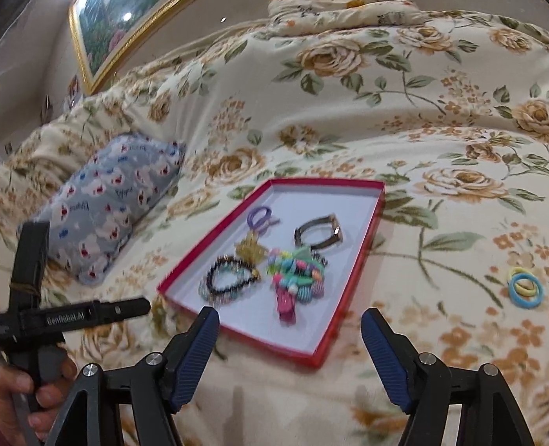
From the lens, point [340, 399] is about 12.9cm away.
Of point [339, 81] and point [146, 280], the camera is farther from point [339, 81].
Of point [148, 87] and point [211, 195], the one farther from the camera is point [148, 87].
Point [193, 192] has a depth from the camera of 66.6cm.
